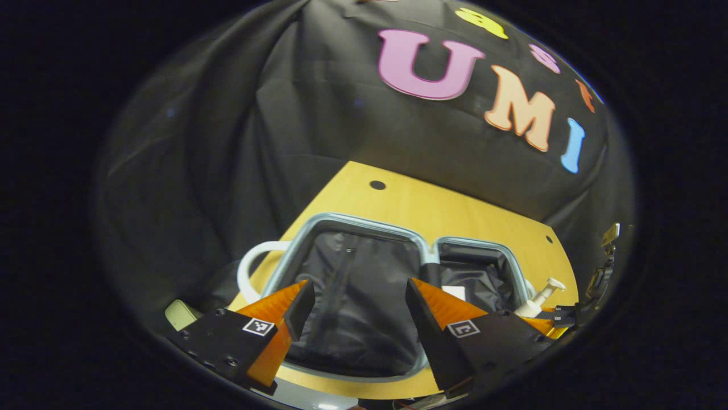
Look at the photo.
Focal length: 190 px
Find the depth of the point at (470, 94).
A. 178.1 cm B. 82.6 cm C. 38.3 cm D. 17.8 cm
C
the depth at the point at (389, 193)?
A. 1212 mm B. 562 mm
B
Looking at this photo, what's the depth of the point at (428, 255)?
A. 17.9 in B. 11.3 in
B
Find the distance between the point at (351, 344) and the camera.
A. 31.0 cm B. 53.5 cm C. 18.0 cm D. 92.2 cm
C
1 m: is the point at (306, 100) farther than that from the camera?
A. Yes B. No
B
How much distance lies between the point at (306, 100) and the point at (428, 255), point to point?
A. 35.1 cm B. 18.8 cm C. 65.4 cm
C
